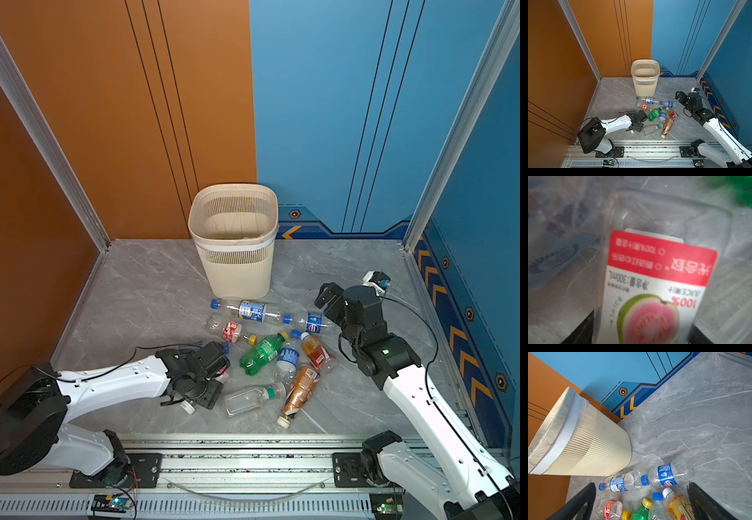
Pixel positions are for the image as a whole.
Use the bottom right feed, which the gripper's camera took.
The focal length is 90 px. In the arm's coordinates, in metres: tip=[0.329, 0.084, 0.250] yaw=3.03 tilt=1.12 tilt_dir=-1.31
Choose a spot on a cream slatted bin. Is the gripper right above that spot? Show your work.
Cream slatted bin: pixel (591, 448)
Where the gripper would land: (691, 489)
Offset right in the picture ≈ -0.217 m
Offset up in the picture ≈ 0.105 m
Picture right, in the arm's axes = (cos(yaw), sin(yaw)) = (cos(3.03), sin(3.03)) = (-0.994, 0.111)
Picture up, in the arm's axes = (-sin(yaw), cos(yaw)) = (-0.111, -0.994)
Move = offset right · picture right + offset up · picture up = -0.217 · (-0.994, 0.111) + 0.105 · (-0.111, -0.994) = (0.204, -0.128) m
New position = tip + move = (0.329, 0.084) + (0.204, -0.128) = (0.533, -0.044) m
Distance to move = √(0.204² + (-0.128)²) = 0.241 m
Lined up (within 0.02 m)? 0.241 ≥ 0.02, so no
